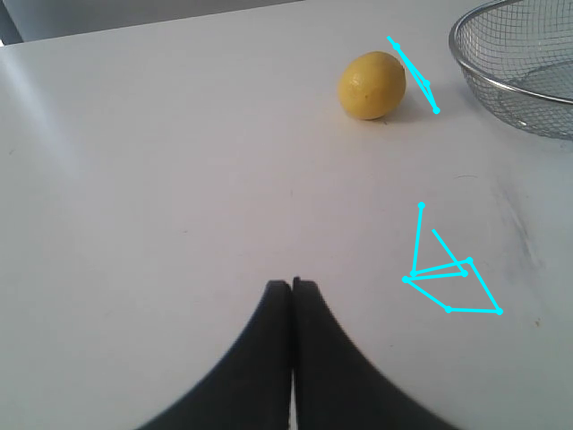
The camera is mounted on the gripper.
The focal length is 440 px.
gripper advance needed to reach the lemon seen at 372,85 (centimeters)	28.1
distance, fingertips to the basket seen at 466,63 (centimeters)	31.7
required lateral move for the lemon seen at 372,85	right
